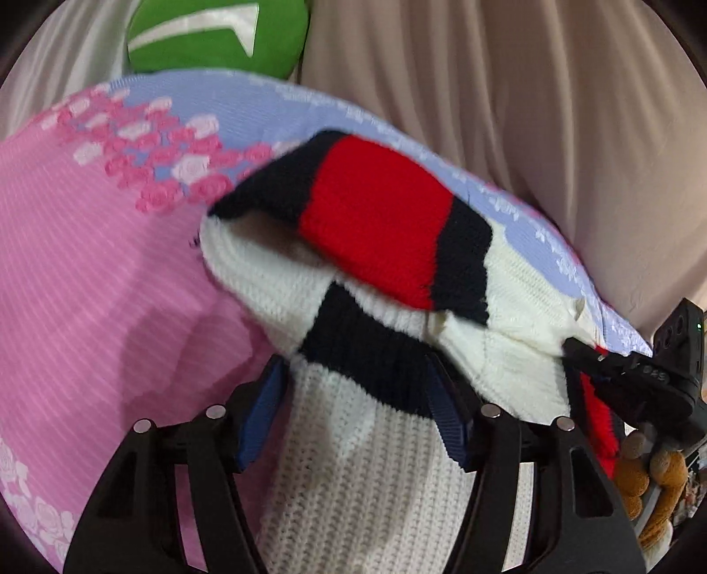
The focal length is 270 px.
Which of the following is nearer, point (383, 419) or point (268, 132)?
point (383, 419)

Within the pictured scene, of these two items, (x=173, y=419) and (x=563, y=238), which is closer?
(x=173, y=419)

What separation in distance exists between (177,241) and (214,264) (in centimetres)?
3.6

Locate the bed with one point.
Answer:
(102, 274)

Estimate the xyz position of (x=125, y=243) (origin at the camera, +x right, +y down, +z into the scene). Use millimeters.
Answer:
(-138, -26, 119)

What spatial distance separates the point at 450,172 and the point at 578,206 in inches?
10.91

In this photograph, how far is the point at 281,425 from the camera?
0.099 m

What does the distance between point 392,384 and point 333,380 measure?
0.028 meters

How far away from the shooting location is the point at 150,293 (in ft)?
0.367

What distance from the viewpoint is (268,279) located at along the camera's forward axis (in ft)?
0.429

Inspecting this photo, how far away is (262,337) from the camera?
12.5 cm

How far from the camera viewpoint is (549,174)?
336 mm

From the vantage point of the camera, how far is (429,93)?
1.143 feet

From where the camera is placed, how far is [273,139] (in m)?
0.214

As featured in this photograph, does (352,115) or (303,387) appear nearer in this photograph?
(303,387)

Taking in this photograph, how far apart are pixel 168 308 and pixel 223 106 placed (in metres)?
0.242

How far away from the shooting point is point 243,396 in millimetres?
80

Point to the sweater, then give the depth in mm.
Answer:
[363,309], 137 mm

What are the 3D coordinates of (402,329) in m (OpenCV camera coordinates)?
(0.026, 0.023, 0.138)
